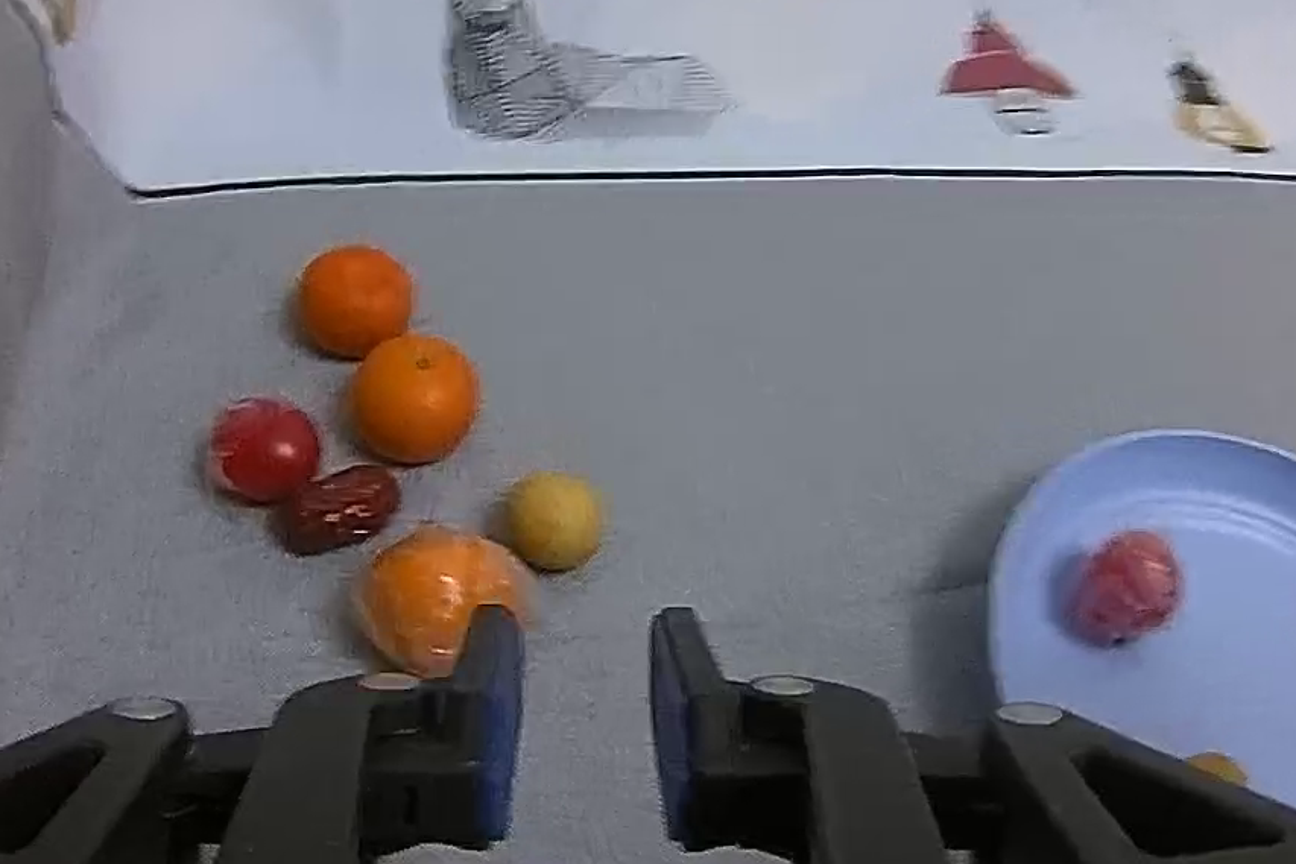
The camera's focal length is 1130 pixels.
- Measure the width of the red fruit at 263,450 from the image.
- The red fruit at 263,450: about 32 mm.
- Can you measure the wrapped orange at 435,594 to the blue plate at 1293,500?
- About 286 mm apart.
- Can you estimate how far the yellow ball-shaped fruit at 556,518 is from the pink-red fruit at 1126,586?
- About 164 mm.
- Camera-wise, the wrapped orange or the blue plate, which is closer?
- The wrapped orange sits closer.
